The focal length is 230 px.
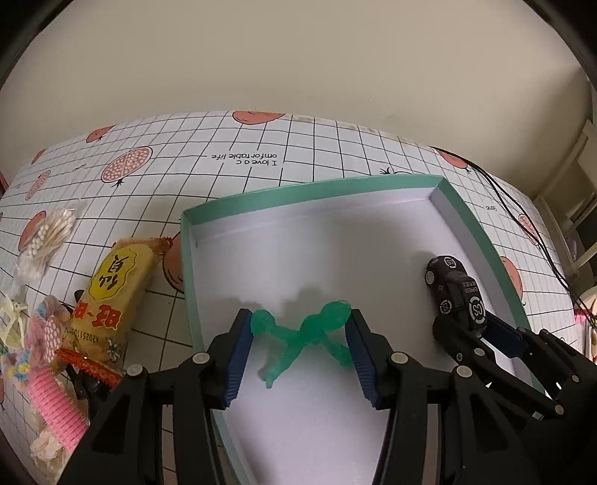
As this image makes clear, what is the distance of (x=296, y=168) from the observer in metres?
0.205

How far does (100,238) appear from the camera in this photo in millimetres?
147

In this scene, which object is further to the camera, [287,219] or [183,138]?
[183,138]

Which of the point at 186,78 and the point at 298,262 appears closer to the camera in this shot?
the point at 298,262

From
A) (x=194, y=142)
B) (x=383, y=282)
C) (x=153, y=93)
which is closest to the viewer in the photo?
(x=383, y=282)

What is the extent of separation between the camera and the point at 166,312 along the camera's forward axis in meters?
0.127

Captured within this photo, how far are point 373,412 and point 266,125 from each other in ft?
0.968

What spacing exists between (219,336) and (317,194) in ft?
0.378

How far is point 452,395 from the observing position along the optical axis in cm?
5.5

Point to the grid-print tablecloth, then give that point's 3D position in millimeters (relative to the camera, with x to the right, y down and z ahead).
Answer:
[261,149], at (-37, -110, 216)

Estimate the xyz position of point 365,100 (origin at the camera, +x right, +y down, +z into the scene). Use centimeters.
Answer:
(10.1, -23.1, 27.2)

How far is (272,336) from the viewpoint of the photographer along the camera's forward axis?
0.411 ft

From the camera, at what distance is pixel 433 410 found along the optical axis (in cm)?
10.8

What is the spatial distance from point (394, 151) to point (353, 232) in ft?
0.512

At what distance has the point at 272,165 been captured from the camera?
20.4cm

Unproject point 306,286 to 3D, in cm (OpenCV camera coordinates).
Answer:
(0.5, 1.9, 14.3)

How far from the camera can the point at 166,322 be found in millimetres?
124

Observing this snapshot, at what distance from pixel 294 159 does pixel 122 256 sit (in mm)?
174
